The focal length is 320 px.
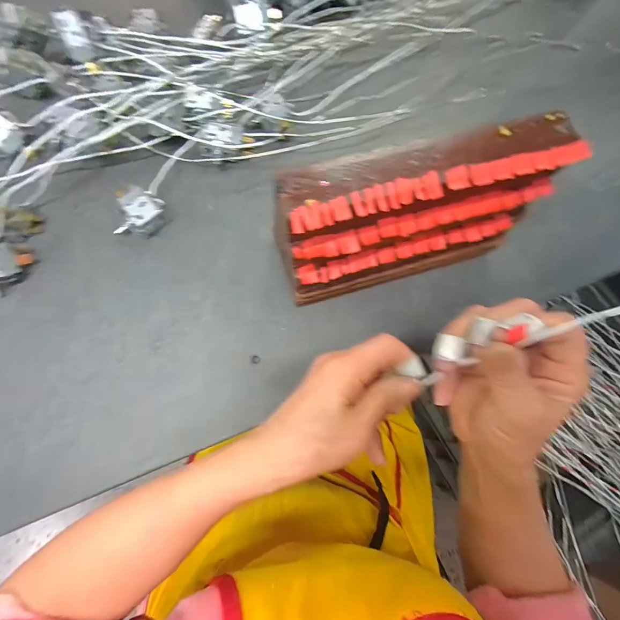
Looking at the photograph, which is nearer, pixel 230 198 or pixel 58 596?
pixel 58 596

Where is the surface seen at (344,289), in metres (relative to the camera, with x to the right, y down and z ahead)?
(0.036, -0.021, 0.330)

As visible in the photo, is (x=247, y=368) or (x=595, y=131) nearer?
(x=247, y=368)

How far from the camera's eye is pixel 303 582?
20.1 cm

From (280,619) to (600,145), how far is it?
63.3 cm

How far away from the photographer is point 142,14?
42.7cm

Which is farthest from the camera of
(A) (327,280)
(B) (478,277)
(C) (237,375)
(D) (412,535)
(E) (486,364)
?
(D) (412,535)

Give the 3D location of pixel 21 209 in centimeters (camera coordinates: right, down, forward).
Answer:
(-30.8, -10.7, 33.6)

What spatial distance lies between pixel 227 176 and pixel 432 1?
385mm

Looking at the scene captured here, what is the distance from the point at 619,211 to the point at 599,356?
318 millimetres

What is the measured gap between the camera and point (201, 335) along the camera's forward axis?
0.34 meters

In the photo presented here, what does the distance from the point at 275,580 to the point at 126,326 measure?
266mm

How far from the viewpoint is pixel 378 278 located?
332mm

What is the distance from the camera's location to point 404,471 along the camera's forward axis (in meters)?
0.47

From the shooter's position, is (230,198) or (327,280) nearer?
(327,280)

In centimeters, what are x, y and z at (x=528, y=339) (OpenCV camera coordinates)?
(11.7, 1.6, 16.9)

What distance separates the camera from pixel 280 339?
13.53 inches

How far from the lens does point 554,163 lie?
0.23m

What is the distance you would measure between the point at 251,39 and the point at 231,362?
425 mm

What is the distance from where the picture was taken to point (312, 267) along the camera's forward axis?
0.936ft

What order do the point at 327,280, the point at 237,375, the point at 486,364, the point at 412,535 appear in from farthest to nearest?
the point at 412,535 > the point at 237,375 > the point at 327,280 > the point at 486,364

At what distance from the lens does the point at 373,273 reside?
1.056 feet

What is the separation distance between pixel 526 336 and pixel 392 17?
48.7cm
